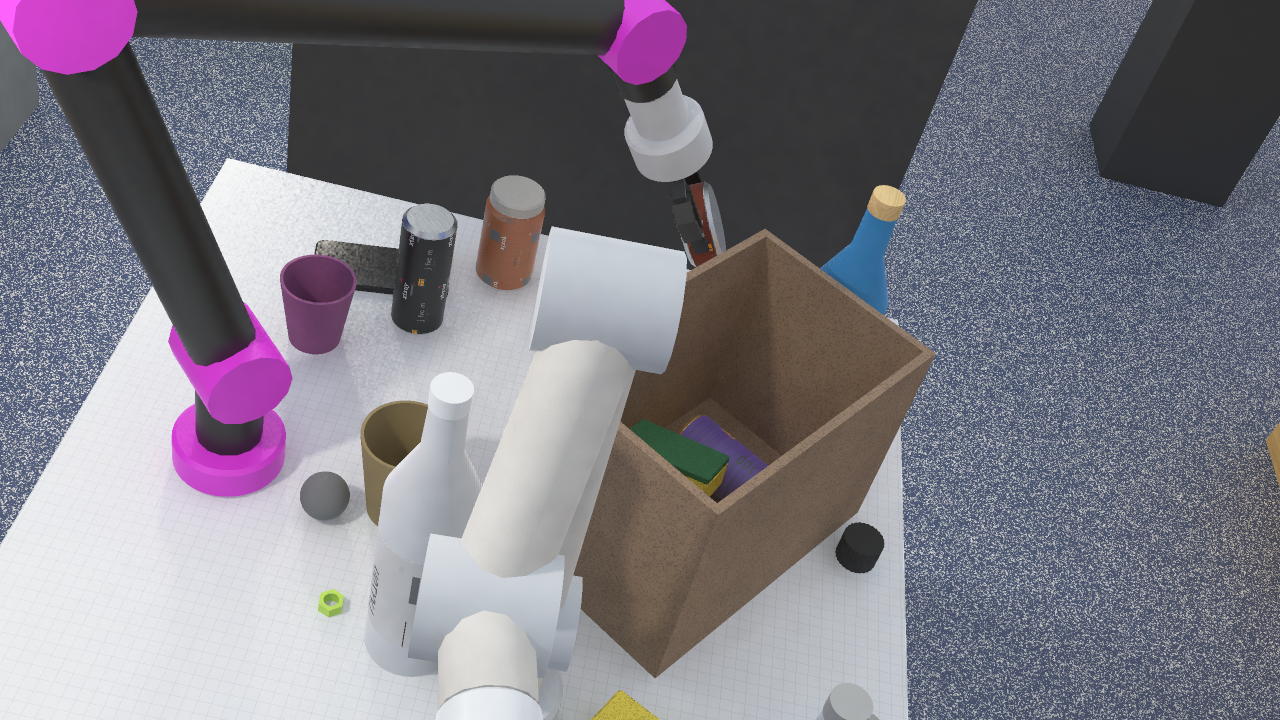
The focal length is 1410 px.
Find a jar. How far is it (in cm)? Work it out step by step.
Position in the image: (510, 232)
Edges: (500, 289), (521, 176)
Span in pixels = √((521 − 500)² + (289 − 176)²) = 115 px
True span ≈ 12.3 cm
Distance = focal length × true span ÷ span in pixels = 1410 × 12.3 ÷ 115 = 150.8 cm
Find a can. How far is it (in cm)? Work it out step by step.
Position in the image: (423, 268)
Edges: (397, 265), (449, 272)
Span in pixels = √((449 − 397)² + (272 − 265)²) = 52 px
True span ≈ 5.0 cm
Distance = focal length × true span ÷ span in pixels = 1410 × 5.0 ÷ 52 = 135.6 cm
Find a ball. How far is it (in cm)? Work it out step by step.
Position in the image: (324, 495)
Edges: (300, 495), (349, 495)
Span in pixels = 349 − 300 = 49 px
True span ≈ 4.1 cm
Distance = focal length × true span ÷ span in pixels = 1410 × 4.1 ÷ 49 = 118.0 cm
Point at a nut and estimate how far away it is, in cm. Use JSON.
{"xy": [330, 597], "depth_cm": 118.3}
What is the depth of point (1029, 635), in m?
2.258
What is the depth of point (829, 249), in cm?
190.7
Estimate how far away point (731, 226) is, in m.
1.901
